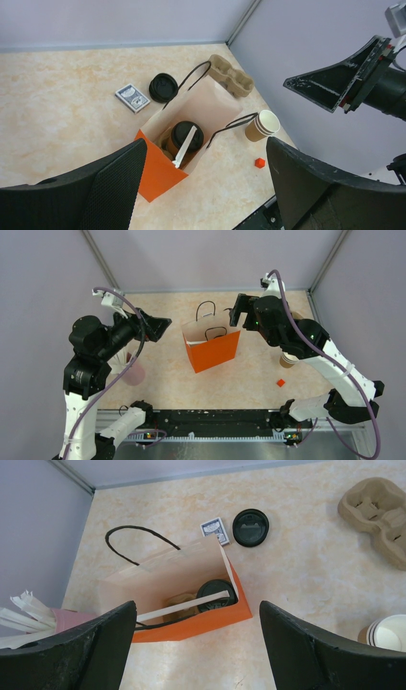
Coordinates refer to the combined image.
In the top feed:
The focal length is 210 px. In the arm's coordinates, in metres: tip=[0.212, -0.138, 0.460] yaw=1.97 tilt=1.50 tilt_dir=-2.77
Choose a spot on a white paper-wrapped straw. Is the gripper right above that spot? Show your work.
White paper-wrapped straw: at (184, 149)
Spot straight below the gripper: (126, 225)
Error right in the image ≈ 0.059 m
Error up in the image ≈ 0.111 m
Image right, in the arm's axes = (cos(yaw), sin(yaw)) = (cos(1.97), sin(1.97)) = (-0.389, 0.921)
Image up, in the arm's axes = (-sin(yaw), cos(yaw)) = (-0.921, -0.389)
Move = error right · image right + error up · image up = 0.059 · (-0.389, 0.921) + 0.111 · (-0.921, -0.389) = (-0.125, 0.011) m
Target = tip + move = (0.212, -0.138) + (-0.125, 0.011) = (0.087, -0.127) m
Distance to move = √((-0.125)² + 0.011²) = 0.125 m
Lined up (within 0.02 m)? 0.125 ≥ 0.02, so no
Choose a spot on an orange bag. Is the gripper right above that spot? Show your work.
Orange bag: at (157, 175)
Spot straight below the gripper: (126, 225)
Error right in the image ≈ 0.021 m
Error up in the image ≈ 0.064 m
Image right, in the arm's axes = (cos(yaw), sin(yaw)) = (cos(1.97), sin(1.97)) = (-0.389, 0.921)
Image up, in the arm's axes = (-sin(yaw), cos(yaw)) = (-0.921, -0.389)
Move = error right · image right + error up · image up = 0.021 · (-0.389, 0.921) + 0.064 · (-0.921, -0.389) = (-0.067, -0.006) m
Target = tip + move = (0.212, -0.138) + (-0.067, -0.006) = (0.145, -0.144) m
Distance to move = √((-0.067)² + (-0.006)²) = 0.067 m
Lined up (within 0.02 m)? 0.067 ≥ 0.02, so no
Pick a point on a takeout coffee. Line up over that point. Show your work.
Takeout coffee: at (179, 135)
Spot straight below the gripper: (126, 225)
Error right in the image ≈ 0.073 m
Error up in the image ≈ 0.195 m
Image right, in the arm's axes = (cos(yaw), sin(yaw)) = (cos(1.97), sin(1.97)) = (-0.389, 0.921)
Image up, in the arm's axes = (-sin(yaw), cos(yaw)) = (-0.921, -0.389)
Move = error right · image right + error up · image up = 0.073 · (-0.389, 0.921) + 0.195 · (-0.921, -0.389) = (-0.208, -0.009) m
Target = tip + move = (0.212, -0.138) + (-0.208, -0.009) = (0.004, -0.147) m
Distance to move = √((-0.208)² + (-0.009)²) = 0.208 m
Lined up already (within 0.02 m)? 0.208 ≥ 0.02, so no
